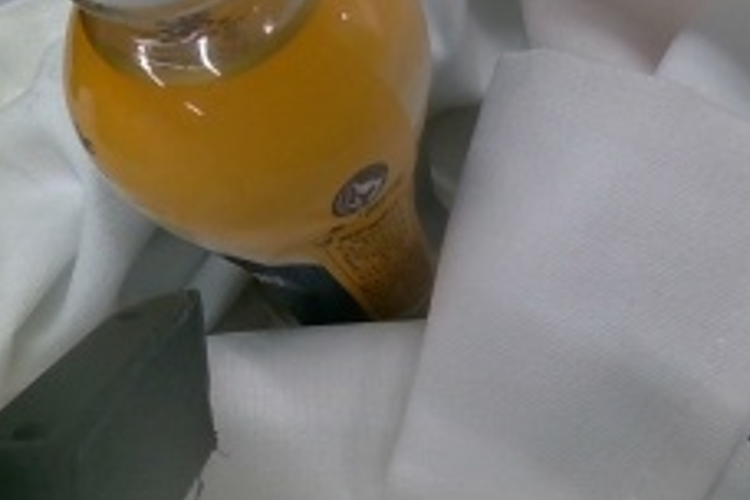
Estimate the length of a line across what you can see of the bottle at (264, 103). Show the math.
Real span ≈ 5.4 cm
Endpoints: (71, 107), (423, 101)
Apparent span = √((423 − 71)² + (107 − 101)²) = 352 px
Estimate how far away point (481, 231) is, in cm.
14.4
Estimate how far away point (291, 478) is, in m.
0.140
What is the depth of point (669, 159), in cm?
13.4
